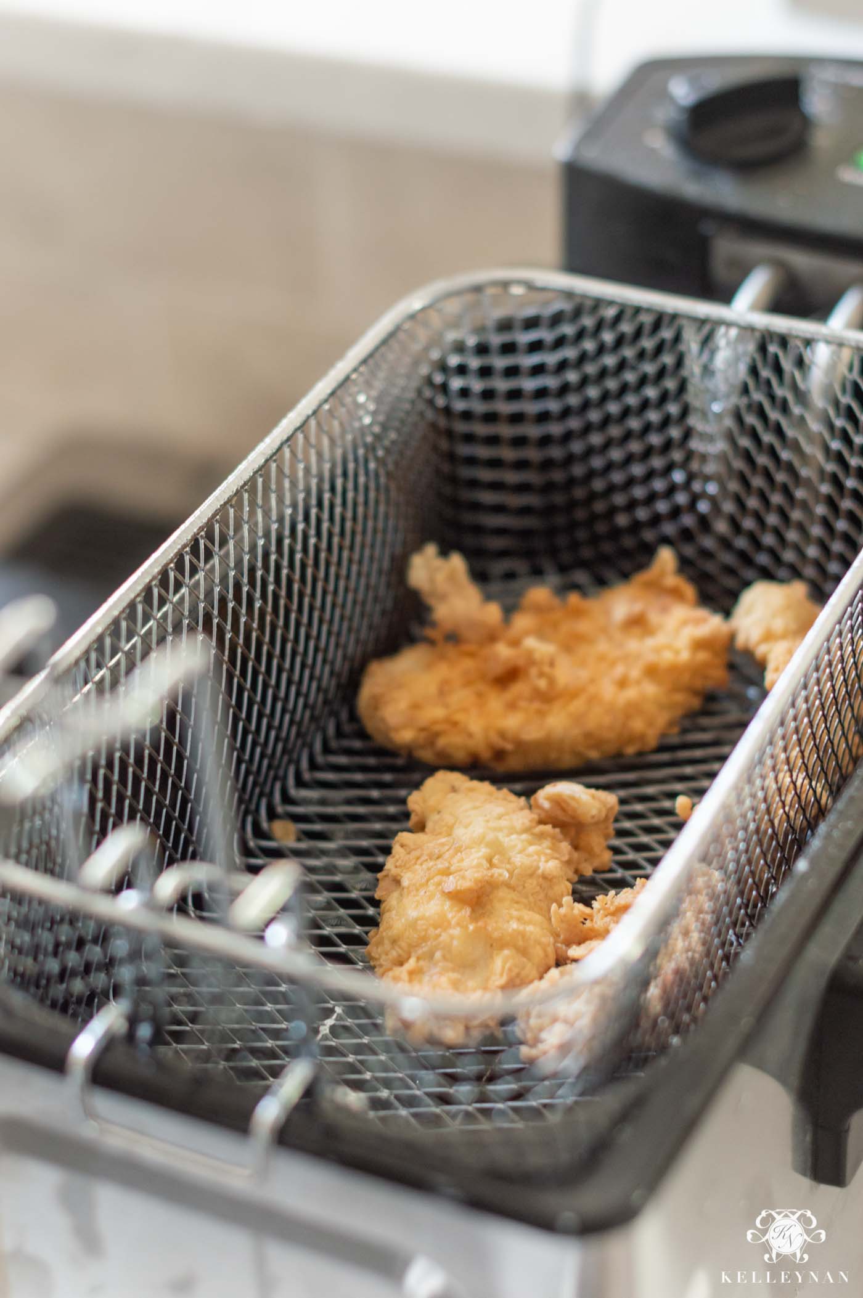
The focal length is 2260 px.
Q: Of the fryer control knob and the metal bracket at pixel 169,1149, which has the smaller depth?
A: metal bracket
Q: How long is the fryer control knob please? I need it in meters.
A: 0.044
